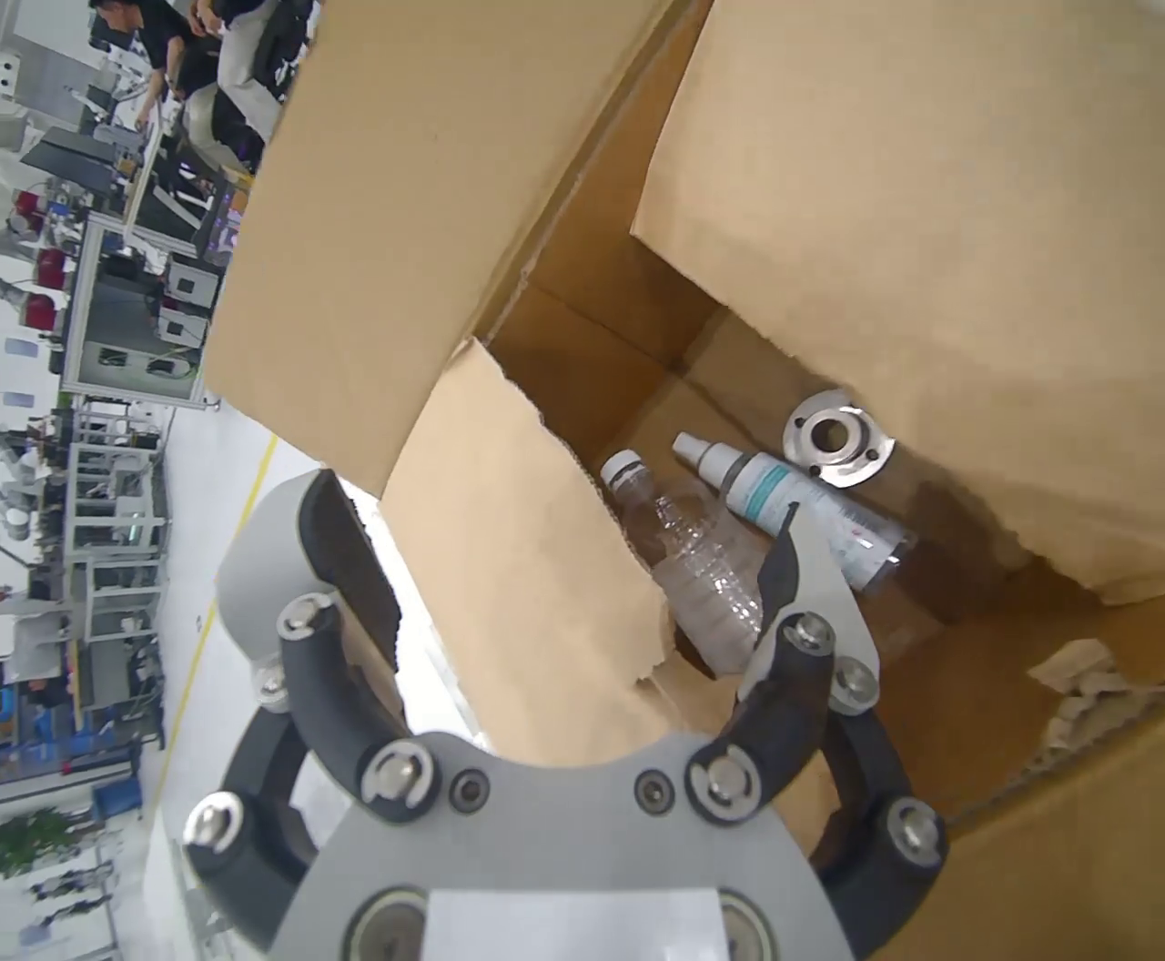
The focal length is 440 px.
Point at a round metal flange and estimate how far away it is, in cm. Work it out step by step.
Location: (831, 439)
Edges: (797, 408), (869, 476)
Span in the image = √((869 − 797)² + (476 − 408)²) = 99 px
True span ≈ 5.4 cm
Depth = focal length × true span / span in the image = 440 × 5.4 / 99 = 24.0 cm
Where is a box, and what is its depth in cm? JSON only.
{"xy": [507, 168], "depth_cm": 18.3}
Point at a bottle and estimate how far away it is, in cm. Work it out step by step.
Location: (758, 485)
Edges: (680, 433), (896, 569)
Span in the image = √((896 − 680)² + (569 − 433)²) = 255 px
True span ≈ 14.6 cm
Depth = focal length × true span / span in the image = 440 × 14.6 / 255 = 25.2 cm
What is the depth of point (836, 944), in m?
0.044
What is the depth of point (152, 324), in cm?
258.1
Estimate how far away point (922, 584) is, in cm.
22.1
